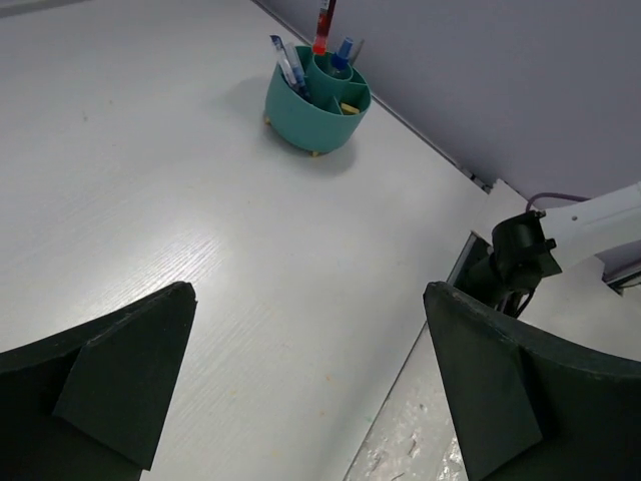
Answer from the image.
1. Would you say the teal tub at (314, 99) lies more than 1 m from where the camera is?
Nope
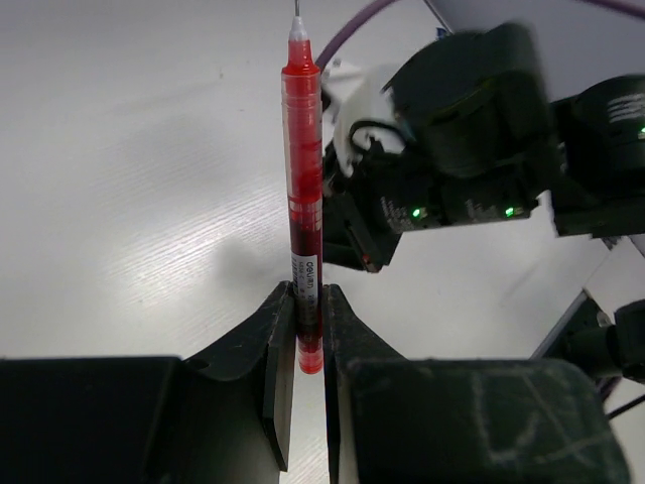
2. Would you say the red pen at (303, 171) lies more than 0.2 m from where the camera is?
Nope
